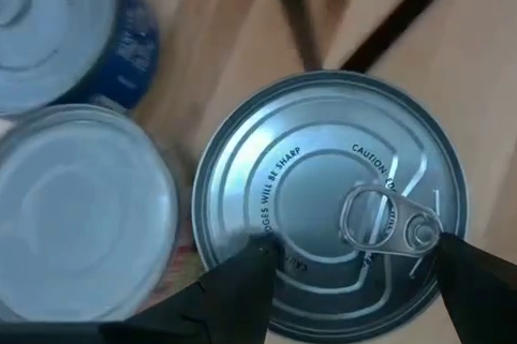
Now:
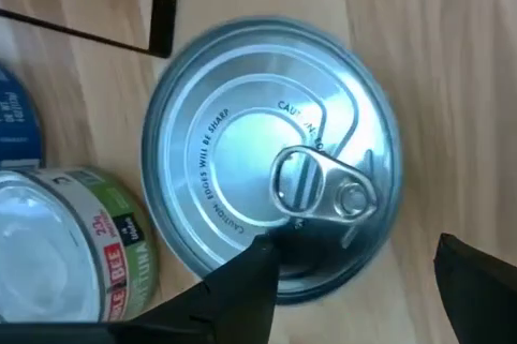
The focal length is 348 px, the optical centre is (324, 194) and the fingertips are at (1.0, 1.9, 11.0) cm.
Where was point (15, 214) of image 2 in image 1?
[103, 161]
